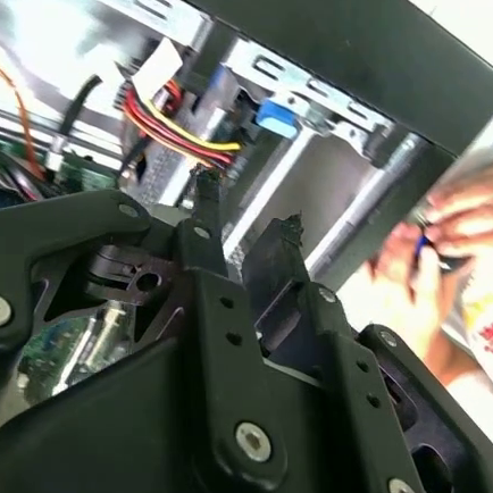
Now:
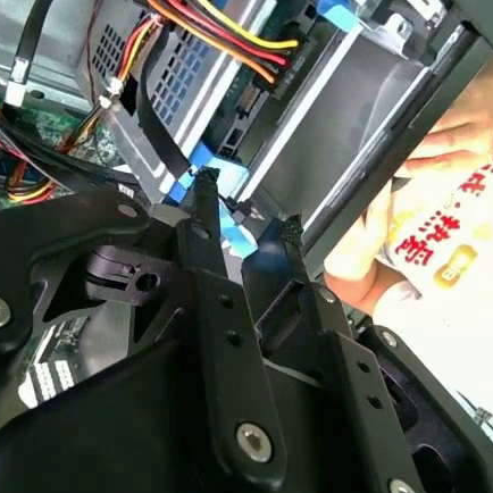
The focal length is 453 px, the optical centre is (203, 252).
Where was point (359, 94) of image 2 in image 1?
[346, 184]
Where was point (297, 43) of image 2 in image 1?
[238, 146]
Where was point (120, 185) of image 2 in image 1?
hidden
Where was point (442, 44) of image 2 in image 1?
[394, 150]
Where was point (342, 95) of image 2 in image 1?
[333, 183]
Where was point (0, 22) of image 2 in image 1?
[62, 102]
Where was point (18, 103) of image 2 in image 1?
[56, 168]
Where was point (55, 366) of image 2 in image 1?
hidden
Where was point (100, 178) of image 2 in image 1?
hidden
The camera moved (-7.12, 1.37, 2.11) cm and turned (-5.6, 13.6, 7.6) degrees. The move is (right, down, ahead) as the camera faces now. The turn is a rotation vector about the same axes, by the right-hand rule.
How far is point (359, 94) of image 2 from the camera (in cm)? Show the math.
Match in image 1: (346, 184)
Lens distortion: small
Without the rotation = (346, 184) rotated by (5.6, -13.6, -7.6) degrees = (223, 131)
Shift in x = 223 - 359 = -136 px
Pixels from centre = 223 - 203 = 20 px
Depth = (focal length · move right - pixels from centre · move ahead) / shift = (453 · (-7.12) - 20 · 2.11) / (-136) = (-3225.36 - 42.2) / (-136) = -3267.56 / (-136) = 24.0 cm
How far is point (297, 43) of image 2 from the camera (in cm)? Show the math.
Match in image 1: (238, 146)
Lens distortion: small
Without the rotation = (238, 146) rotated by (5.6, -13.6, -7.6) degrees = (111, 100)
Shift in x = 111 - 297 = -186 px
Pixels from centre = 111 - 203 = -92 px
Depth = (focal length · move right - pixels from centre · move ahead) / shift = (453 · (-7.12) - (-92) · 2.11) / (-186) = (-3225.36 - (-194.12)) / (-186) = -3031.24 / (-186) = 16.3 cm
